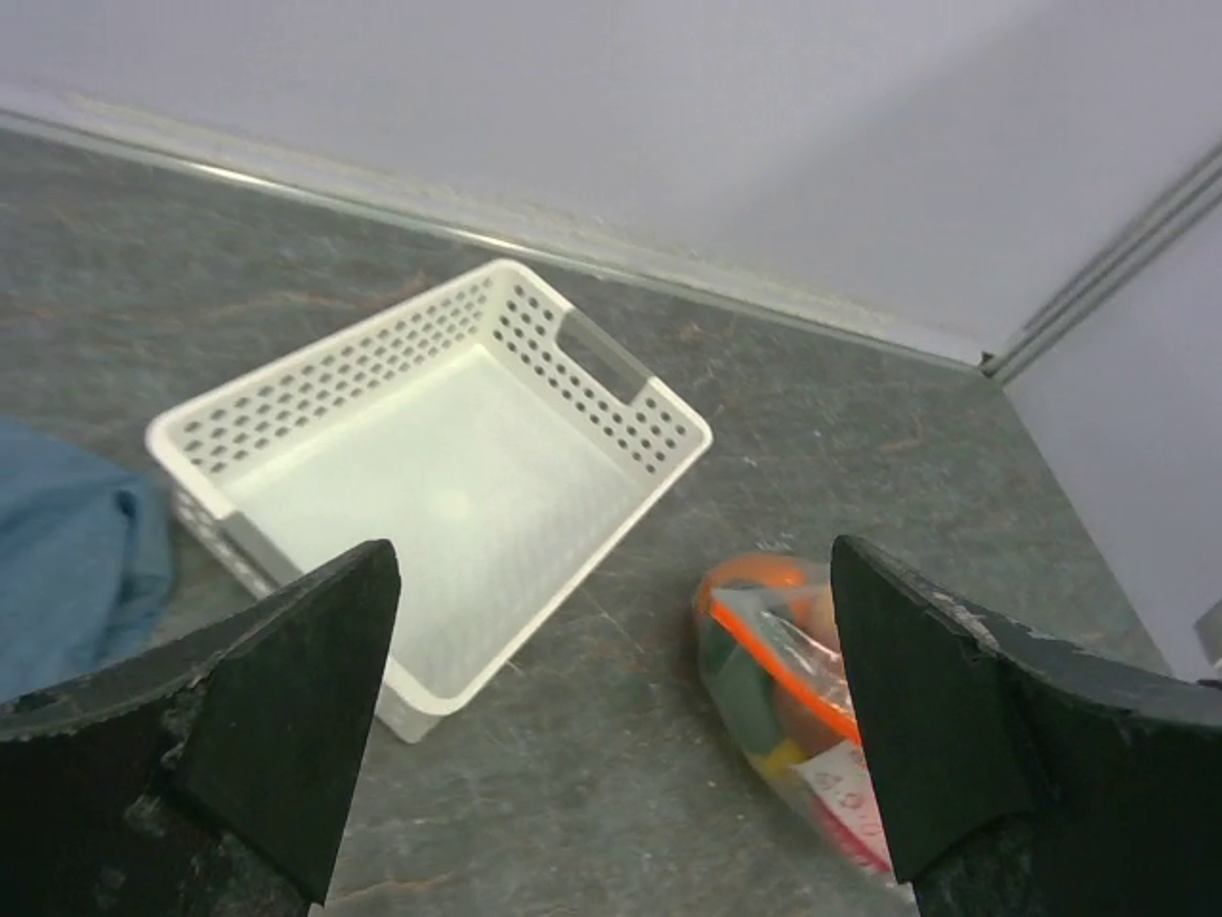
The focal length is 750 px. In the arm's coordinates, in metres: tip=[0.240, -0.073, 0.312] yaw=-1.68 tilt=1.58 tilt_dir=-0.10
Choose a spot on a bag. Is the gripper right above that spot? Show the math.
Bag: at (802, 660)
Where the gripper would land: (359, 867)
Gap right in the picture ≈ 0.191 m
Gap up in the picture ≈ 0.091 m
Picture right, in the arm's axes = (cos(yaw), sin(yaw)) = (cos(-1.68), sin(-1.68)) = (-0.109, -0.994)
Picture up, in the arm's axes = (-sin(yaw), cos(yaw)) = (0.994, -0.109)
Move = gap right × picture right + gap up × picture up = 0.191 × (-0.109, -0.994) + 0.091 × (0.994, -0.109) = (0.070, -0.200) m
New position = tip + move = (0.240, -0.073) + (0.070, -0.200) = (0.310, -0.273) m
Length of the move = √(0.070² + (-0.200)²) = 0.212 m
Lined up (within 0.02 m)? 0.212 ≥ 0.02, so no
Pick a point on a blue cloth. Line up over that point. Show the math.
Blue cloth: at (67, 554)
Where the gripper would land: (359, 867)
Gap right in the picture ≈ -0.162 m
Gap up in the picture ≈ 0.103 m
Picture right, in the arm's axes = (cos(yaw), sin(yaw)) = (cos(-1.68), sin(-1.68)) = (-0.109, -0.994)
Picture up, in the arm's axes = (-sin(yaw), cos(yaw)) = (0.994, -0.109)
Move = gap right × picture right + gap up × picture up = -0.162 × (-0.109, -0.994) + 0.103 × (0.994, -0.109) = (0.120, 0.150) m
New position = tip + move = (0.240, -0.073) + (0.120, 0.150) = (0.360, 0.077) m
Length of the move = √(0.120² + 0.150²) = 0.192 m
Lined up to begin with (within 0.02 m)? 0.192 ≥ 0.02, so no
